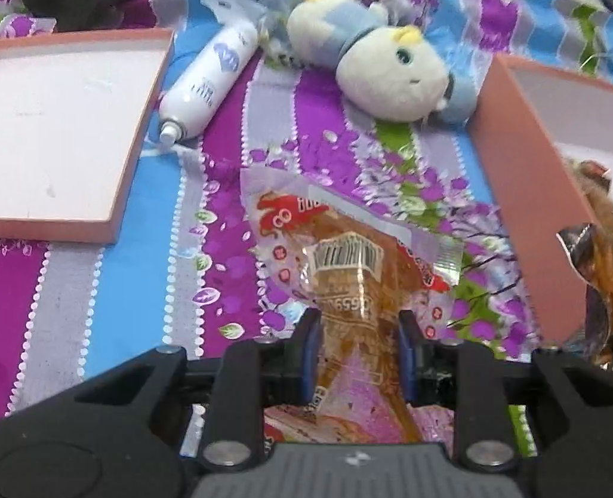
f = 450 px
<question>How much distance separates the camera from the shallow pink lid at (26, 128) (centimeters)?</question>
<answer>Roughly 45.1 centimeters.</answer>
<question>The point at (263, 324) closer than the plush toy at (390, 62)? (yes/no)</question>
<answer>Yes.</answer>
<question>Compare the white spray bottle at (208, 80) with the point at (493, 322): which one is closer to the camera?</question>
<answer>the point at (493, 322)</answer>
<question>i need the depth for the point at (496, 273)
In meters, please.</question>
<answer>Roughly 0.389 meters.</answer>
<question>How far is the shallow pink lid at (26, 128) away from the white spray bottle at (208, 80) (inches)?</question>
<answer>9.4 inches or so.</answer>
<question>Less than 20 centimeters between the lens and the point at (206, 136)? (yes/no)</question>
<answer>No.</answer>
